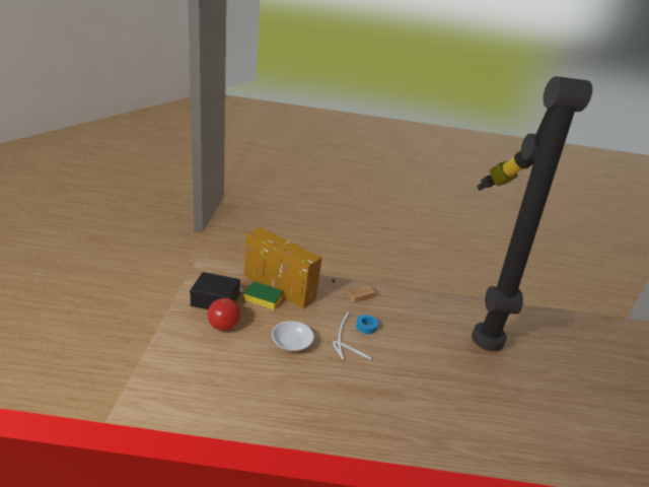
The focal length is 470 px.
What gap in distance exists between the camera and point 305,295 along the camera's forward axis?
128.9cm

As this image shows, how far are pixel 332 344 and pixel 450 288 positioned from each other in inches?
63.93

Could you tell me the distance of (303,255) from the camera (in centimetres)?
127.5

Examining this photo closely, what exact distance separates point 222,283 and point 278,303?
164 millimetres

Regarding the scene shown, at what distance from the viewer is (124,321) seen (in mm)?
2129

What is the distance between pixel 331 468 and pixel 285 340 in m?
0.892

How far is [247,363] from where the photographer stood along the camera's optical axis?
111.4cm

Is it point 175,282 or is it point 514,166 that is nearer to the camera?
point 514,166

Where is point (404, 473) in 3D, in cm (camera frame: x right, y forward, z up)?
(5.3, 31.3, -15.3)

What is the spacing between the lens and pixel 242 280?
1389 millimetres

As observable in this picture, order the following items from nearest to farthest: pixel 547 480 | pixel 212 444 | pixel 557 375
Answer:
pixel 212 444
pixel 547 480
pixel 557 375

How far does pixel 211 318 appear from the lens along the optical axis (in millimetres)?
1160

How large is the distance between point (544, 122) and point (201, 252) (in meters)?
2.022

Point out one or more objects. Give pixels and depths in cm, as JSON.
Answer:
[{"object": "sponge", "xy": [263, 295], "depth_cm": 129.4}, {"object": "box", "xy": [213, 289], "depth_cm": 124.5}, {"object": "bowl", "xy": [292, 336], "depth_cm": 120.6}]

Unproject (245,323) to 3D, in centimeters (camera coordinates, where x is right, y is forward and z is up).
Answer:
(-20.7, 123.3, -20.9)

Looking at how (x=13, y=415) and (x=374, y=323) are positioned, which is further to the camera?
(x=374, y=323)

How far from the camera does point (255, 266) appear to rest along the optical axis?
136.1 cm

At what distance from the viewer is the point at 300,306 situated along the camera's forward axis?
4.304 ft
